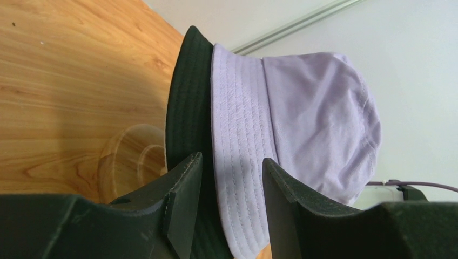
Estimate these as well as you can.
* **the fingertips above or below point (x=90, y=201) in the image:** Above.
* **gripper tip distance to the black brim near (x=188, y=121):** 0.037 meters.
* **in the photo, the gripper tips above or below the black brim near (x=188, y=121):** Below.
